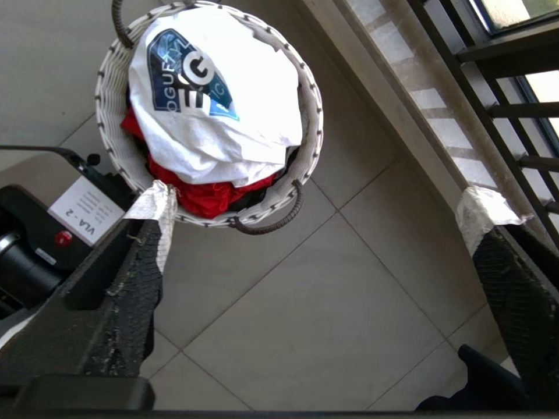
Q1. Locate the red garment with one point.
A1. x=205, y=195

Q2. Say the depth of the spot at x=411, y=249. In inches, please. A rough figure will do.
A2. 50 in.

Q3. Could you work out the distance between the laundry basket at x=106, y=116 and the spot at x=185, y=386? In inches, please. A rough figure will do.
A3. 38 in.

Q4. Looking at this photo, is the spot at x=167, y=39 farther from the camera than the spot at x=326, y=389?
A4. No.

